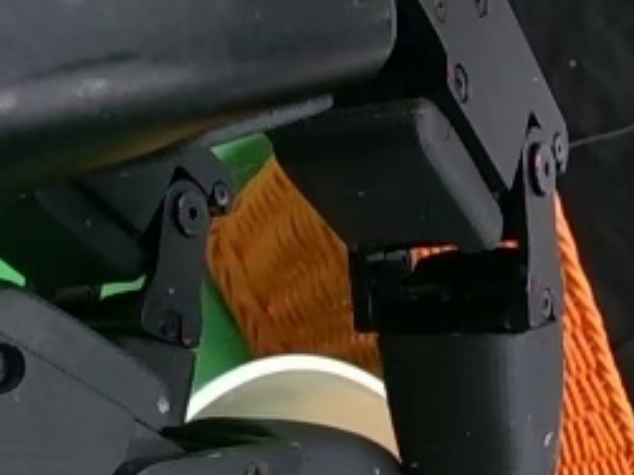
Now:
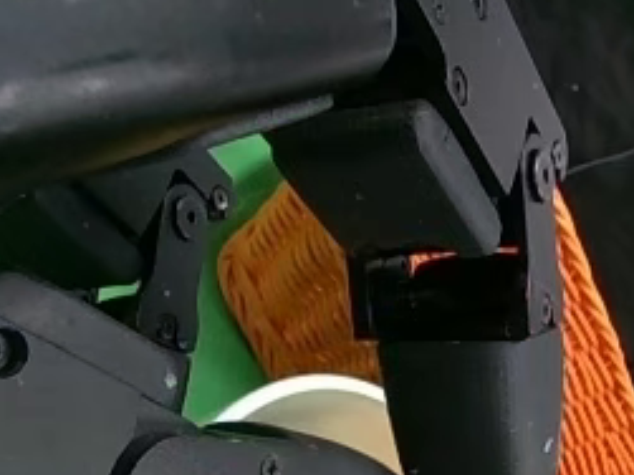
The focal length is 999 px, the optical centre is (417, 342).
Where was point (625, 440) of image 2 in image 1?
[605, 420]
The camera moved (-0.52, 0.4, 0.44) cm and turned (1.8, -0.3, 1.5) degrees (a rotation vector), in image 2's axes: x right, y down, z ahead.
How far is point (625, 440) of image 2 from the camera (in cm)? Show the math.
Match in image 1: (605, 420)
Lens distortion: small
With the camera's turn undone = (605, 420) rotated by (-1.8, 0.3, -1.5) degrees = (613, 447)
Disparity in x = 613 - 625 = -12 px
Pixels from centre = 613 - 417 = 196 px
Depth = (focal length * move right - pixels from centre * move ahead) / disparity = (999 * (-0.52) - 196 * 0.44) / (-12) = (-519.48 - 86.24) / (-12) = -605.72 / (-12) = 50.5 cm
